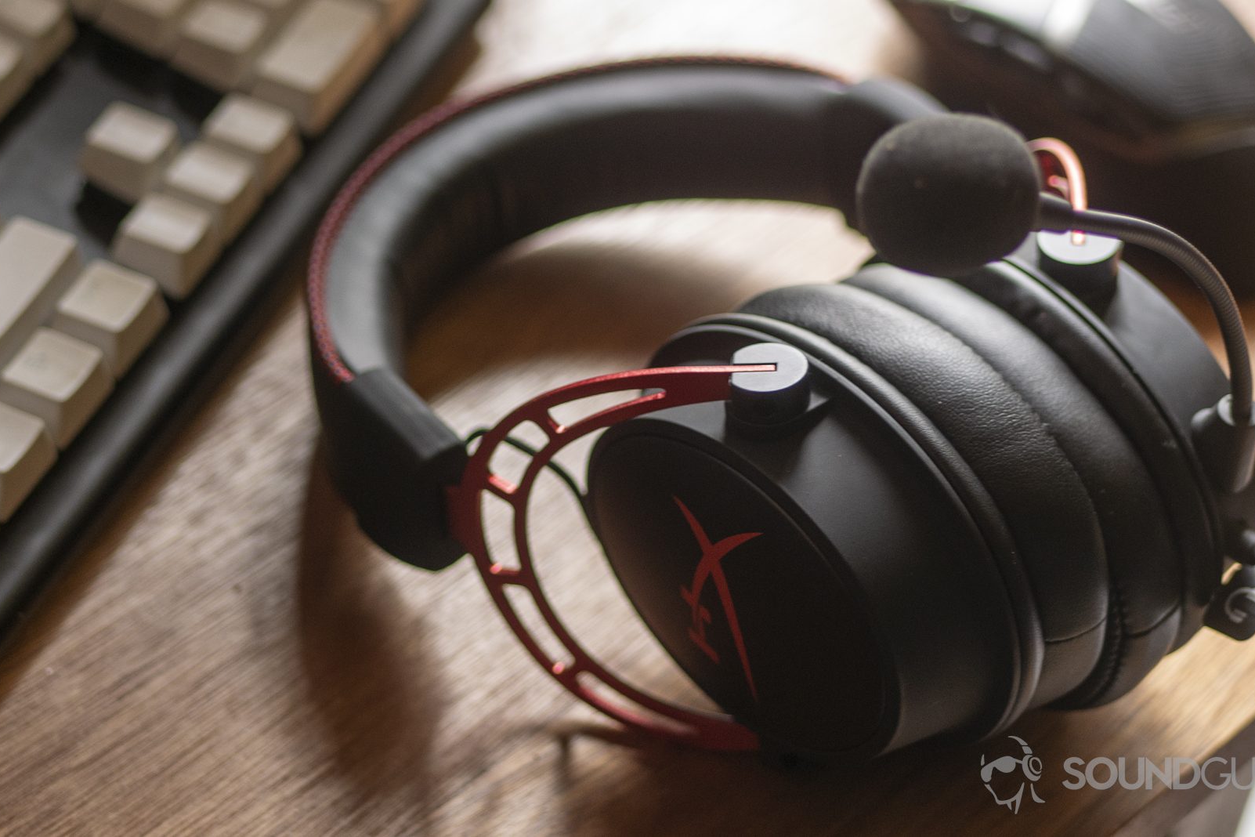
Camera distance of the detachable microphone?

29.3 cm

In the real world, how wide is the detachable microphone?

2.9 cm

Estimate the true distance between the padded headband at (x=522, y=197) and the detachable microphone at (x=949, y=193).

15.3 cm

